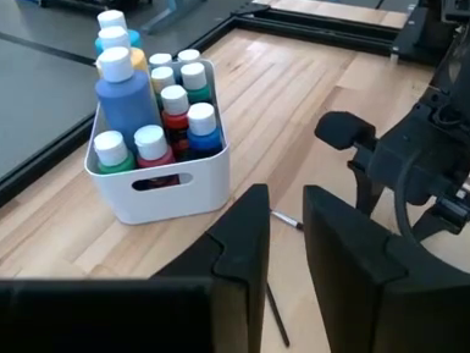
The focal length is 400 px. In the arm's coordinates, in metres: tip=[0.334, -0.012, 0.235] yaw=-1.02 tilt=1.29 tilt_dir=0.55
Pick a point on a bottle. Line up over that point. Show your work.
Bottle: at (130, 108)
Going straight down, the gripper lands: below the picture
Offset right in the picture ≈ -0.124 m
Offset up in the picture ≈ 0.232 m
Picture right, in the arm's axes = (cos(yaw), sin(yaw)) = (cos(-1.02), sin(-1.02)) = (0.523, -0.852)
Picture up, in the arm's axes = (-sin(yaw), cos(yaw)) = (0.852, 0.523)
Move = offset right × picture right + offset up × picture up = -0.124 × (0.523, -0.852) + 0.232 × (0.852, 0.523) = (0.133, 0.227) m
Goal = tip + move = (0.334, -0.012) + (0.133, 0.227) = (0.467, 0.215) m
Length of the move = √(0.133² + 0.227²) = 0.263 m
Lined up before moving (within 0.02 m)? 0.263 ≥ 0.02, so no
